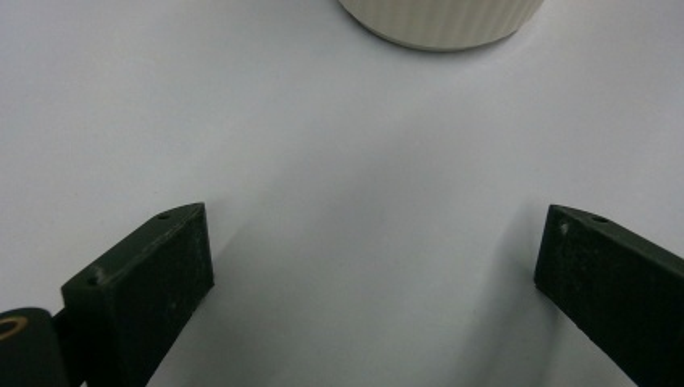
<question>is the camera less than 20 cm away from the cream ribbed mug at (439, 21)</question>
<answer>Yes.</answer>
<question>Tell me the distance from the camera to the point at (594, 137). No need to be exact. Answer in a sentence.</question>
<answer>The camera sees the point at (594, 137) at a depth of 12 cm.</answer>
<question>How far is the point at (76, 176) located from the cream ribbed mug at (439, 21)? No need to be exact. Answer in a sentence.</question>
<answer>distance from the point at (76, 176) to the cream ribbed mug at (439, 21) is roughly 13 cm</answer>
